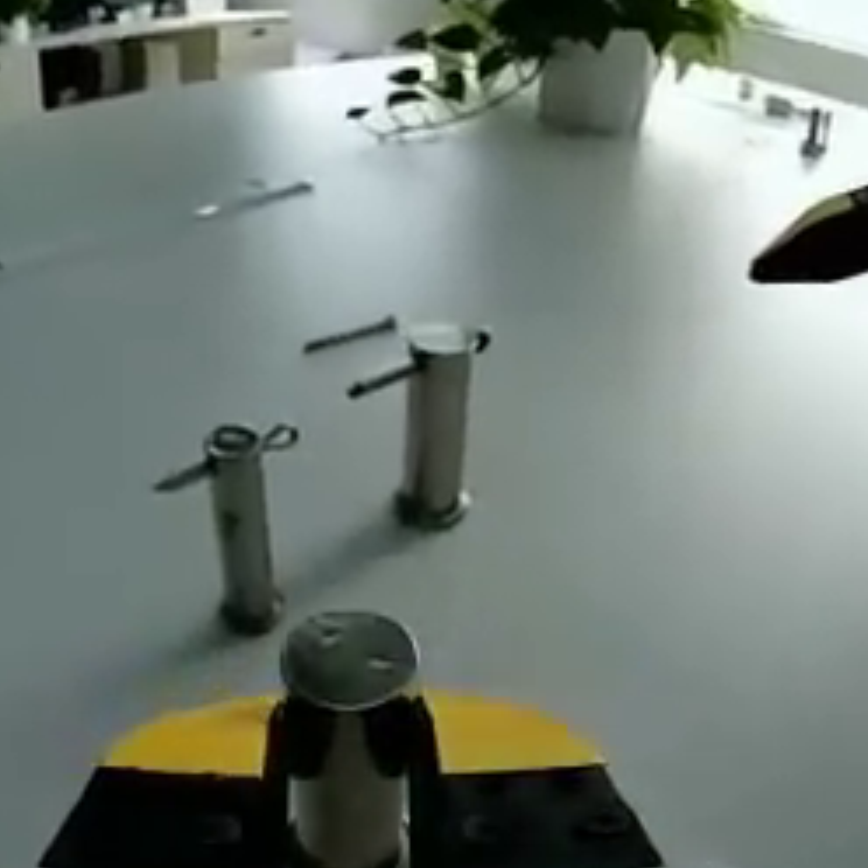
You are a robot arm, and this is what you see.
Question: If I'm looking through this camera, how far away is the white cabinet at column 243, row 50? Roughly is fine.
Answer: The scene depth at the white cabinet at column 243, row 50 is 121 inches.

